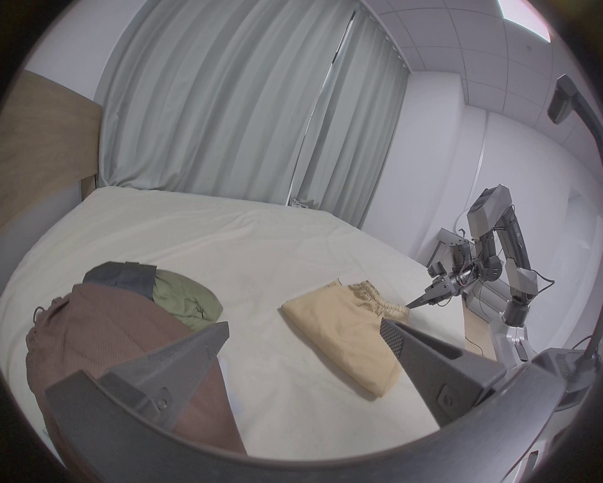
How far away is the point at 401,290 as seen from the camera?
1.826 ft

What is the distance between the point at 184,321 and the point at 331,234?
878 mm

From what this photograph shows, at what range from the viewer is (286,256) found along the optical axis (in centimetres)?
55.3

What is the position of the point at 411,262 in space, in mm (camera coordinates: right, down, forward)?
(755, 143, 981)

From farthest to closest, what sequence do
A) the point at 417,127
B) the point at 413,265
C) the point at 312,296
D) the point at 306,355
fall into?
the point at 417,127
the point at 413,265
the point at 312,296
the point at 306,355

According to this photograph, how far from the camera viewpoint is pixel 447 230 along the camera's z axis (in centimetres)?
175.3

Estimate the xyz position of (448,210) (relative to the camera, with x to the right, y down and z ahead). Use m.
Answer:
(2.014, -0.431, 1.723)

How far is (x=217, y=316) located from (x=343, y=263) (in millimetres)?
499

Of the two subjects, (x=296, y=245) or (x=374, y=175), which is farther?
(x=374, y=175)

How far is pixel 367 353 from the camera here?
24.0 centimetres

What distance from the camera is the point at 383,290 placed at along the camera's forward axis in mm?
523

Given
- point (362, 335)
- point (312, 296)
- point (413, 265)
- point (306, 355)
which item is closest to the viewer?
point (306, 355)

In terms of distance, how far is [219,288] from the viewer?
322 millimetres

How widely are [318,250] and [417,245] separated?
1971 millimetres

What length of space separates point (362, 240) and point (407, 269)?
1.235ft

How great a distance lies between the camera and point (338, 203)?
1912 millimetres

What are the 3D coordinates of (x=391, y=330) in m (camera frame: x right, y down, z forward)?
(0.054, 0.053, 0.083)

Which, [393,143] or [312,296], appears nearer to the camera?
[312,296]

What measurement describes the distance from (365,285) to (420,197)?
81.27 inches

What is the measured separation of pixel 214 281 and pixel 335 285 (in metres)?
0.315

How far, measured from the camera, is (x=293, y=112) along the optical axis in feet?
3.472

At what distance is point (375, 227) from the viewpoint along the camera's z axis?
2196 millimetres

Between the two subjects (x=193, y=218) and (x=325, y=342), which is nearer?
(x=325, y=342)
